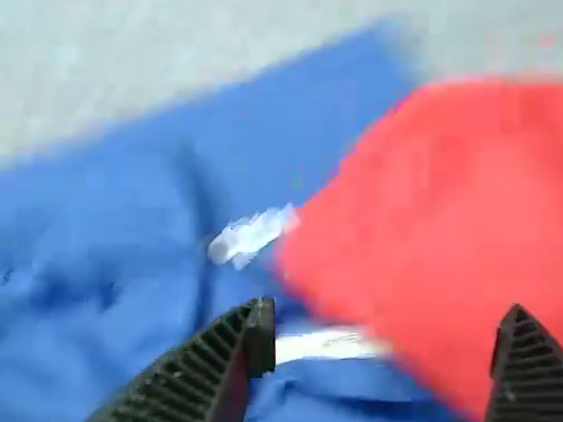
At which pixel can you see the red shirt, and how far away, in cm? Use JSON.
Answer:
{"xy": [507, 213], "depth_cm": 20.8}

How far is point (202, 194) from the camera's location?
246 millimetres

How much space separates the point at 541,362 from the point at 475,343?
0.105 metres

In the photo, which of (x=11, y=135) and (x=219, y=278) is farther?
(x=11, y=135)

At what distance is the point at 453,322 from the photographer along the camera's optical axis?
0.199 meters

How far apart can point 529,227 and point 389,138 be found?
7.1 centimetres

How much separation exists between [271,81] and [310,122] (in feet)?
0.100

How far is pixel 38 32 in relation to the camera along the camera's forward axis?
0.943 ft

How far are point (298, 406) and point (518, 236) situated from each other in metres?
0.114

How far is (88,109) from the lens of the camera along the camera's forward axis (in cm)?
26.9

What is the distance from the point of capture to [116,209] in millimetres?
249

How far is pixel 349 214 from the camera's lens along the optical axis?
226mm

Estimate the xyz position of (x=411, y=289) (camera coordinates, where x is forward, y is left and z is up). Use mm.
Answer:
(205, -53, -32)

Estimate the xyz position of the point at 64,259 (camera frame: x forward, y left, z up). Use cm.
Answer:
(23.7, 9.9, -2.2)

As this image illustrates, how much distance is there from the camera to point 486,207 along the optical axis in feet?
0.690

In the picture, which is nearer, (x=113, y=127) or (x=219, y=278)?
(x=219, y=278)

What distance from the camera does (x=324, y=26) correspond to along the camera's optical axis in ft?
0.873

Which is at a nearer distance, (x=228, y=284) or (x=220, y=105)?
(x=228, y=284)

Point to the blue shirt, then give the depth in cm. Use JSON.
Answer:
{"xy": [113, 248], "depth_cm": 23.9}
